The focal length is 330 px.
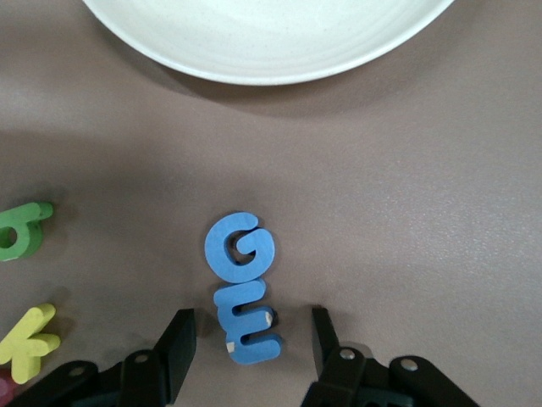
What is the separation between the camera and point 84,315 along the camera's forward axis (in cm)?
16.0

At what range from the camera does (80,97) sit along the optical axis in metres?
0.162

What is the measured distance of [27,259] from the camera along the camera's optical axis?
0.532ft

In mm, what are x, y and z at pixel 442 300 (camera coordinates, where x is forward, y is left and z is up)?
(149, -78, -44)

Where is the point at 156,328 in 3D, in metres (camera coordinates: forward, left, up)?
(0.158, 0.056, -0.060)

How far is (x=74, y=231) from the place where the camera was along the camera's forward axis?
6.34 inches

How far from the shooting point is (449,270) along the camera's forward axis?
0.149 m

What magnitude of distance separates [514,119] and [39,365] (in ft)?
0.829

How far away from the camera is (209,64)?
14.0cm

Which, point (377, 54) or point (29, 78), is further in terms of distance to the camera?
point (29, 78)

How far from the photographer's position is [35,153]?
0.535 ft

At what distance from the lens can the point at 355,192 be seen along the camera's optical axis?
0.501ft

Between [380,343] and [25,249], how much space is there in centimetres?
17.2

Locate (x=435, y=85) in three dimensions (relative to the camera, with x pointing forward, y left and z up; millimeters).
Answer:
(151, -76, 56)

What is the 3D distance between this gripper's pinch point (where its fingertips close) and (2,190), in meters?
0.142

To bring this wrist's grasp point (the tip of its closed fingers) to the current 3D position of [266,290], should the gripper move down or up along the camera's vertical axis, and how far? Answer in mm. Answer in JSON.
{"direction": "up", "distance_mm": 19}

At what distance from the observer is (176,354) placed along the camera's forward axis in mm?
129

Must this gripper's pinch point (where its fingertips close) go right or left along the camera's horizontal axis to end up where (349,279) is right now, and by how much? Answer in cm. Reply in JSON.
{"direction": "right", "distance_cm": 4.6}

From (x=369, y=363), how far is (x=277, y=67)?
0.123 m

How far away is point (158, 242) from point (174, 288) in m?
0.023

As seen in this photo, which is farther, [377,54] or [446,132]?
[446,132]

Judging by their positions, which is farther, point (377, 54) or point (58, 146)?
point (58, 146)

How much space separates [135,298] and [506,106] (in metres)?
0.196

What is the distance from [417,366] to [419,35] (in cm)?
14.2

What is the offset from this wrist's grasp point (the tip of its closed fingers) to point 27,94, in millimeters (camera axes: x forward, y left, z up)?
(0, 113, 116)
